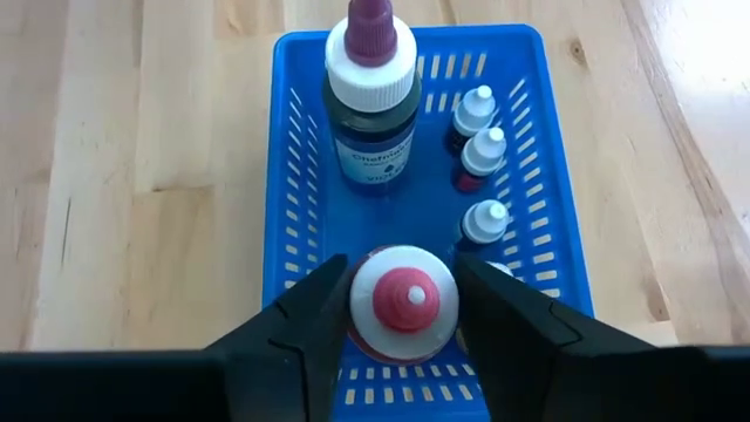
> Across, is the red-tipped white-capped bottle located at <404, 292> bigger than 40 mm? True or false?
False.
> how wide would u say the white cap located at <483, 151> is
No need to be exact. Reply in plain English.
Approximately 22 mm.
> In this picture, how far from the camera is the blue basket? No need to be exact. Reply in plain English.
About 196 mm.
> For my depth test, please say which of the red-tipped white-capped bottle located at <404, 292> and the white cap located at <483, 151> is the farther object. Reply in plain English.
The white cap is more distant.
